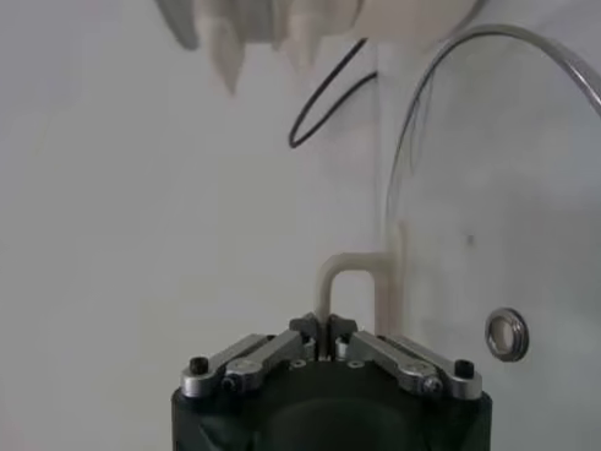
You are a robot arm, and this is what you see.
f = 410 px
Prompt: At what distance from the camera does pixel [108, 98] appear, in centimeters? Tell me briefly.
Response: Seen from the camera, pixel [108, 98] lies at a depth of 55.0 centimeters.

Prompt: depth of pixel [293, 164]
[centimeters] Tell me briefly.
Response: From the viewpoint of this photo, pixel [293, 164] is 55.8 centimeters away.

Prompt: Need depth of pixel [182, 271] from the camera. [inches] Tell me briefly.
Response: Seen from the camera, pixel [182, 271] lies at a depth of 21.7 inches.

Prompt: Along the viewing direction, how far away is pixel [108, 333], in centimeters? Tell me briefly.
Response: Pixel [108, 333] sits 54.7 centimeters from the camera.

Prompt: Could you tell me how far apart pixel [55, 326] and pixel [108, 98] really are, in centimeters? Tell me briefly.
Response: Measured in 3D, the distance from pixel [55, 326] to pixel [108, 98] is 32.0 centimeters.

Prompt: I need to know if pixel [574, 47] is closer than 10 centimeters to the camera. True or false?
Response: false

